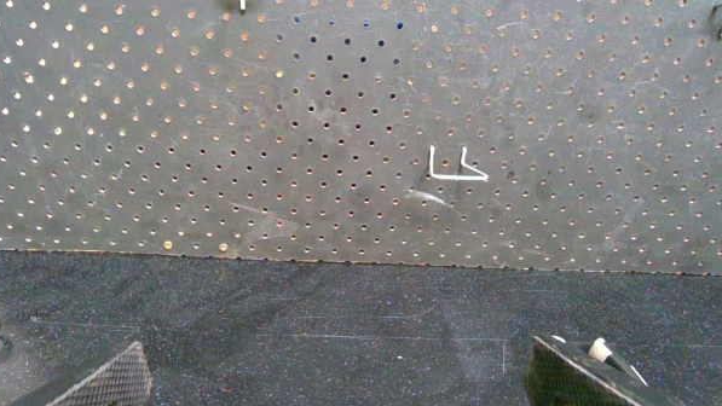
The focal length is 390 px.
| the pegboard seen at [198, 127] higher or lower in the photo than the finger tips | Higher. |
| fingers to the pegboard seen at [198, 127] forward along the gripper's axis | 9.6 in. |
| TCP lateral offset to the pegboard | Left by 4.8 in. |
